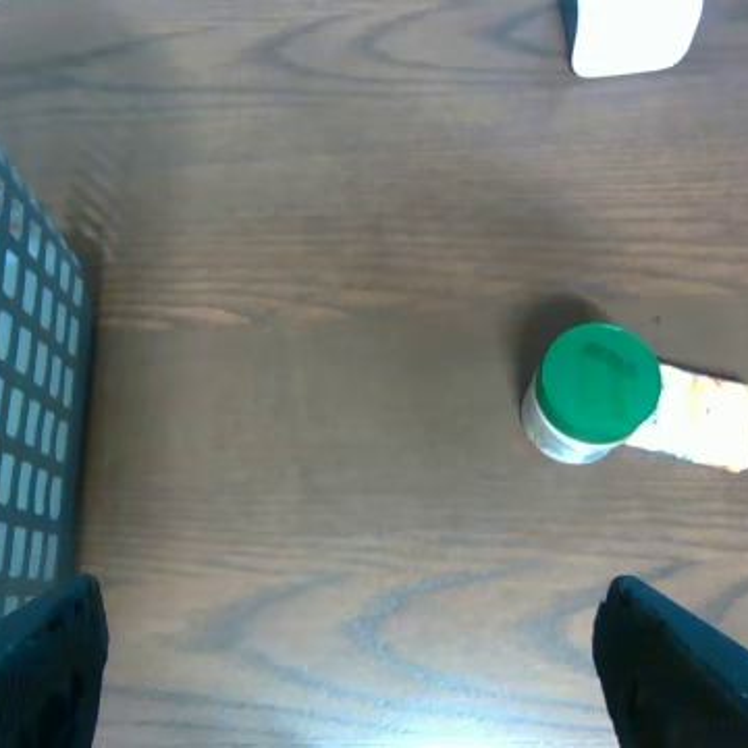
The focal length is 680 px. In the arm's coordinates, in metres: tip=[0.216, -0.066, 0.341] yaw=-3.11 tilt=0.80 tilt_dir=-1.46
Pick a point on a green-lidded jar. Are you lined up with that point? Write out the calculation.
Green-lidded jar: at (593, 395)
Going straight down, the gripper lands at: (388, 616)
Error right in the picture ≈ 0.115 m
Error up in the picture ≈ 0.115 m
Picture right, in the arm's axes = (cos(yaw), sin(yaw)) = (cos(-3.11), sin(-3.11)) = (-1.000, -0.032)
Picture up, in the arm's axes = (-sin(yaw), cos(yaw)) = (0.032, -1.000)
Move = error right × picture right + error up × picture up = 0.115 × (-1.000, -0.032) + 0.115 × (0.032, -1.000) = (-0.111, -0.119) m
New position = tip + move = (0.216, -0.066) + (-0.111, -0.119) = (0.105, -0.185) m
Length of the move = √((-0.111)² + (-0.119)²) = 0.163 m
Lined up (within 0.02 m)? 0.163 ≥ 0.02, so no
